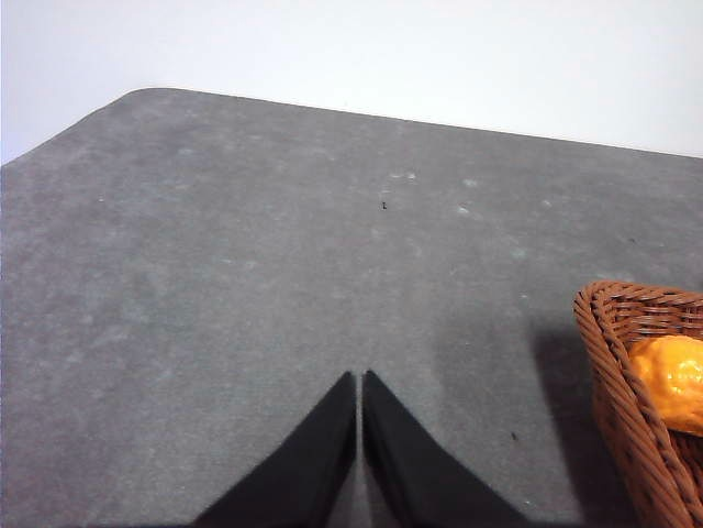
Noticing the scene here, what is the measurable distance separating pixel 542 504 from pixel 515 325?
0.450 ft

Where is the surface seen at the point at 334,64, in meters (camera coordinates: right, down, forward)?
(-0.043, -0.275, 0.693)

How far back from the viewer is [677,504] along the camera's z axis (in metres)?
0.170

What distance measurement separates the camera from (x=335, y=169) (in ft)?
1.789

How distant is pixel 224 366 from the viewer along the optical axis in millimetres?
287

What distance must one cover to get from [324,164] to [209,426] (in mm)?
362

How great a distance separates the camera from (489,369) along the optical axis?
313 millimetres

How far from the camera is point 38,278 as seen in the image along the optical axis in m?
0.331

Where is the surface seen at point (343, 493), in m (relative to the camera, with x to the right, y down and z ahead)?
(-0.004, 0.043, 0.093)

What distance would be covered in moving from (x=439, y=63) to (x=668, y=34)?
29.8 cm

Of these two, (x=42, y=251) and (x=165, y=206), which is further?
(x=165, y=206)

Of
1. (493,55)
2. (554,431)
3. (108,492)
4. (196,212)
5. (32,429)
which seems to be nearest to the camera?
(108,492)

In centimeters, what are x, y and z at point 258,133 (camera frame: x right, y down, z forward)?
(-13.1, -15.9, 61.2)

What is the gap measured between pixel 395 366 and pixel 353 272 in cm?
10.2

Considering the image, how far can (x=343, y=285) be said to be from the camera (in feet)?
1.207

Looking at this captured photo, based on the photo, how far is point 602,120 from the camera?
0.724 m

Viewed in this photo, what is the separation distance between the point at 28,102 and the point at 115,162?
0.377 m

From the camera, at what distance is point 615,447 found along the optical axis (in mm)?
249

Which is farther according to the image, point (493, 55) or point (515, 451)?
point (493, 55)

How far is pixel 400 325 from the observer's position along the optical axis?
1.110 feet

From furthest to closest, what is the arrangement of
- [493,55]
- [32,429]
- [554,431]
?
1. [493,55]
2. [554,431]
3. [32,429]

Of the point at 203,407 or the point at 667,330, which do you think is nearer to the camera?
the point at 203,407

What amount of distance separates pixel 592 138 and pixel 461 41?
24.5 centimetres
